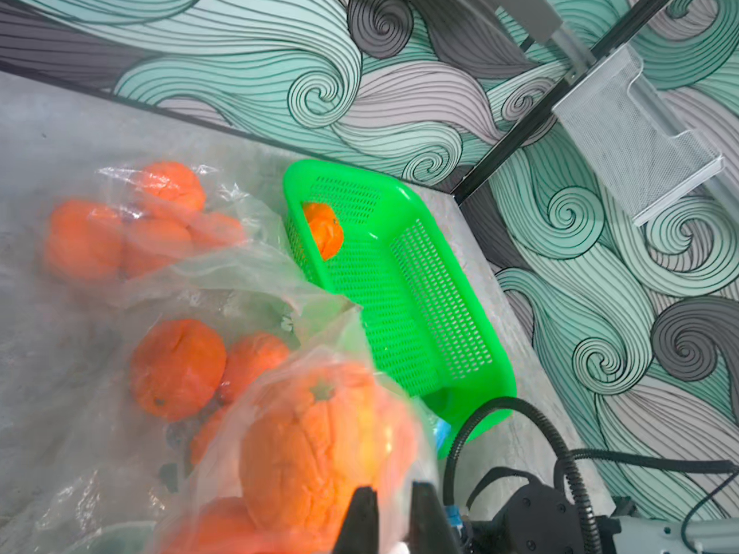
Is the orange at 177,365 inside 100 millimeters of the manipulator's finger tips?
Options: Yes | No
No
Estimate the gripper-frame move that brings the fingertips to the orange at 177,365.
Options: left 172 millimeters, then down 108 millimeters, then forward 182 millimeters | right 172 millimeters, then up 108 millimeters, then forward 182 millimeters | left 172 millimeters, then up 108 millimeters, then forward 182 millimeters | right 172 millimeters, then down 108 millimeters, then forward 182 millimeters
left 172 millimeters, then down 108 millimeters, then forward 182 millimeters
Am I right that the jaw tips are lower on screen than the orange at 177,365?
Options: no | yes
yes
